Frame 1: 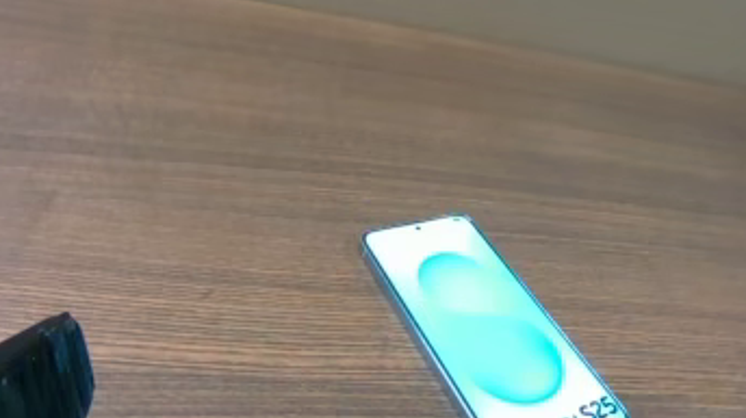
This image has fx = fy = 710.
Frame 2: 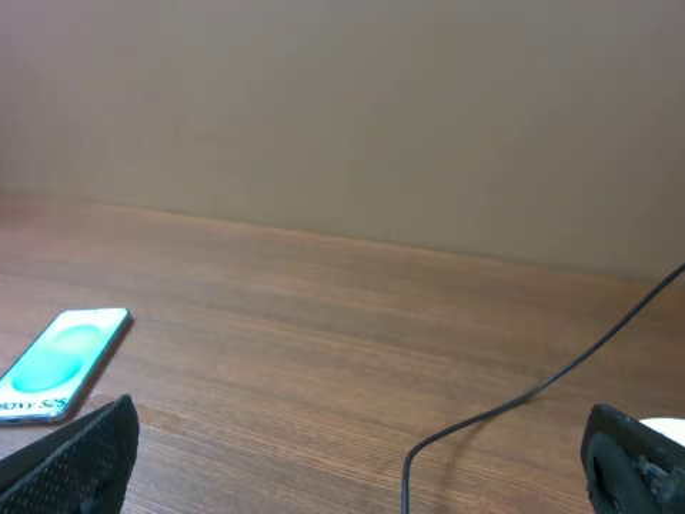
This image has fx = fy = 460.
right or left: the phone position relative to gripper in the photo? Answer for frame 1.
Right.
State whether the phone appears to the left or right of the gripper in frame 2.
Left.
